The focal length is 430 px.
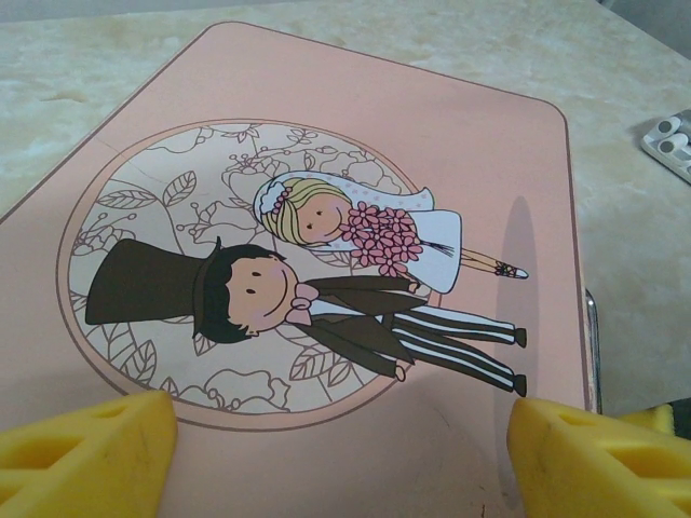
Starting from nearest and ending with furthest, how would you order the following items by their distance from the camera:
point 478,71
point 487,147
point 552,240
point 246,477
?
1. point 246,477
2. point 552,240
3. point 487,147
4. point 478,71

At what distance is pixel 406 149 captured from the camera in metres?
0.166

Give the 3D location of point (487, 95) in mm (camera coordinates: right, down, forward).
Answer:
(69, -77, 196)

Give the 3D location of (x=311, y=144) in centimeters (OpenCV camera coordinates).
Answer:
(-1.0, -4.5, 16.1)

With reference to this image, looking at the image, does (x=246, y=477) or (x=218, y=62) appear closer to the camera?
(x=246, y=477)

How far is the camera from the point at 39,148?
0.260m

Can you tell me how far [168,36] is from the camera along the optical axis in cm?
35.3

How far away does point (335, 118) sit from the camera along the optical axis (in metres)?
0.172

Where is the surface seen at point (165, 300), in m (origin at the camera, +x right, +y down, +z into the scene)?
(-0.047, 0.010, 0.115)

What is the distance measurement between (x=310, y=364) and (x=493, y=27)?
1.512ft

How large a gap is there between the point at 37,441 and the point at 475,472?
90 mm

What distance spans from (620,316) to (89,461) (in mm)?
263

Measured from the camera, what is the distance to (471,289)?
131mm

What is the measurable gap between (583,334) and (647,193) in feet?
0.812

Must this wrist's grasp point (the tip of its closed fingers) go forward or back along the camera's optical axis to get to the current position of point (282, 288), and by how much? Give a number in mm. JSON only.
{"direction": "forward", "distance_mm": 29}

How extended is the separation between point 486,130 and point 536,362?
104mm

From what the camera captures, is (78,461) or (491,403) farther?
(491,403)

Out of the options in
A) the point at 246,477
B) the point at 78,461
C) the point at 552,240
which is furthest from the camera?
the point at 552,240

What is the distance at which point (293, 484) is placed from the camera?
9.3 cm

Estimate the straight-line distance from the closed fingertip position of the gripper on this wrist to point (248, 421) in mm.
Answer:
23

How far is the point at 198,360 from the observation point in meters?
0.106

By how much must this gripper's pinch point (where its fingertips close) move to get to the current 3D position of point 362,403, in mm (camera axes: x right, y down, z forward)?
(5, 1, 12)

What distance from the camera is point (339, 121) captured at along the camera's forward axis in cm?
17.1

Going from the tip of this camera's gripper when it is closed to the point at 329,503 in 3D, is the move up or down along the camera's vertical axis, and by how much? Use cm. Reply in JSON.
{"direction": "down", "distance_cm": 1.8}

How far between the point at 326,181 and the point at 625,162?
29.2 cm

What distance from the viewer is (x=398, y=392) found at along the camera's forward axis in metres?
0.108

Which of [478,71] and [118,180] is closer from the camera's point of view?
[118,180]
